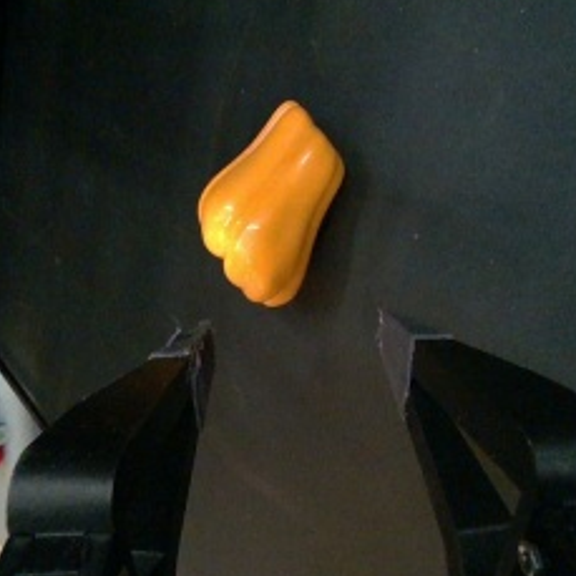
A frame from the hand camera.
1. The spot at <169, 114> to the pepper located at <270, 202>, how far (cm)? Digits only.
11.6
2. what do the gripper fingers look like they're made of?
They look like black plastic.
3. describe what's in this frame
A shiny orange bell pepper, possibly a toy one, lies on a dark surface in front of two open black gripper fingers.
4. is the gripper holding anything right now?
No, there's nothing between the fingers.
